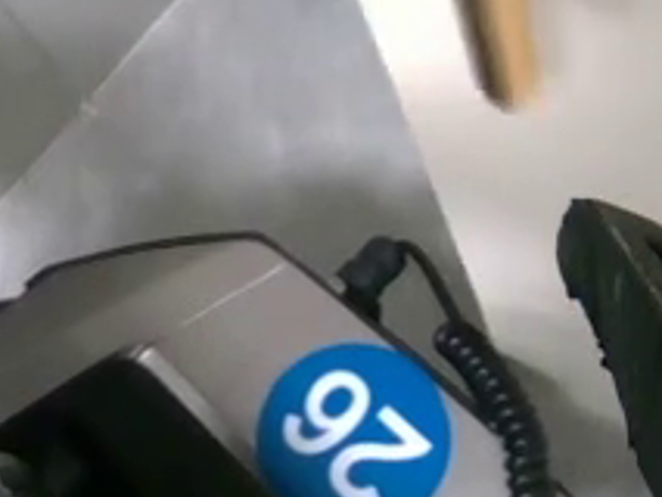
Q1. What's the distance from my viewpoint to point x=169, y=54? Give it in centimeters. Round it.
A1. The camera is 101 centimeters from point x=169, y=54.

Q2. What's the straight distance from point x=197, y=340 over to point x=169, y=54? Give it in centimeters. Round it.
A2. Roughly 46 centimeters.

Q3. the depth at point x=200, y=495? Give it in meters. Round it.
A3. Depth: 0.59 meters.

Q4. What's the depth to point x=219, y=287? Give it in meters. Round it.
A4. Roughly 0.63 meters from the viewpoint.

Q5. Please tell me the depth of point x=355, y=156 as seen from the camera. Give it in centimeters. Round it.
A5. That's 92 centimeters.

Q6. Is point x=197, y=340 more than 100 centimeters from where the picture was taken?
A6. no

